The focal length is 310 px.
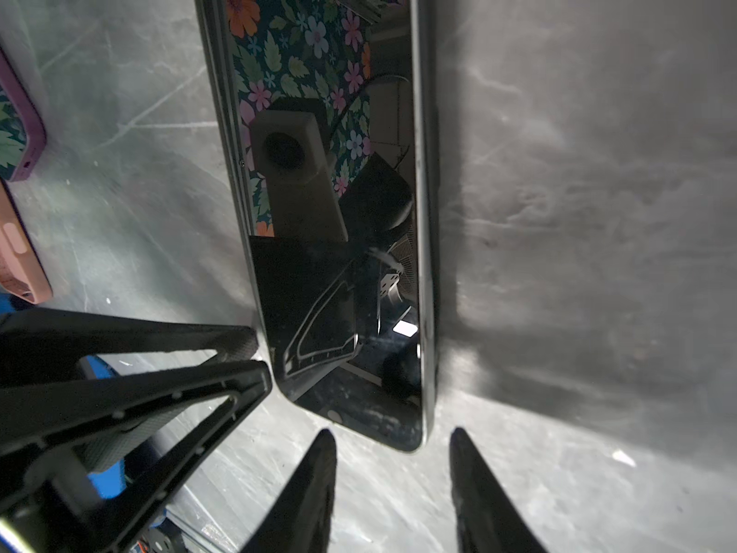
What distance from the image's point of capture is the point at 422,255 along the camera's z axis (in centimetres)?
8.8

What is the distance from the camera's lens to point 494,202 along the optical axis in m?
0.08

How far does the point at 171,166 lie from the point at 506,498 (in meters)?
0.17

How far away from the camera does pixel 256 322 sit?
0.495ft

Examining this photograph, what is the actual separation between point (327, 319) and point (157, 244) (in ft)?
0.38

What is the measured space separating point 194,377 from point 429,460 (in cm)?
9.5

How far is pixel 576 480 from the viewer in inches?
3.83

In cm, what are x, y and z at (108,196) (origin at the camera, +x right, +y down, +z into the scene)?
(-14.0, -4.1, 17.5)

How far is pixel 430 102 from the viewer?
0.08m

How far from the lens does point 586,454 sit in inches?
3.65

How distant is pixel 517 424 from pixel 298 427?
0.11 m

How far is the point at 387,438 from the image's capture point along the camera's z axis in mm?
107

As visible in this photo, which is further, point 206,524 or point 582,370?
point 206,524

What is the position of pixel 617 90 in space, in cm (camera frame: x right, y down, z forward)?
(5.2, -3.7, 6.1)

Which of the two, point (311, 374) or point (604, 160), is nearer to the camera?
point (604, 160)

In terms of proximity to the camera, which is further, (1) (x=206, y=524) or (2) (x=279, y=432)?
(1) (x=206, y=524)

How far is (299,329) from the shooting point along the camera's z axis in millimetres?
114

